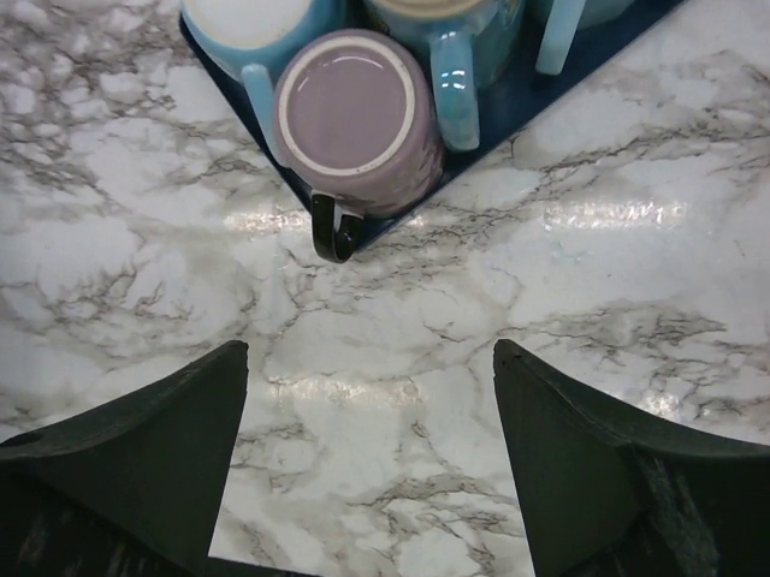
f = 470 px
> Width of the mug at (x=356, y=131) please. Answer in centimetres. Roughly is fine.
Maybe 8 centimetres.
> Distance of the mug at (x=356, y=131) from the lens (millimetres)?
Estimated at 235 millimetres.
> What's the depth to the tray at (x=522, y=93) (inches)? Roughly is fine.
12 inches from the camera.
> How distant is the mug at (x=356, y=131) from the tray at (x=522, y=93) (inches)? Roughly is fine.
It's about 5 inches.
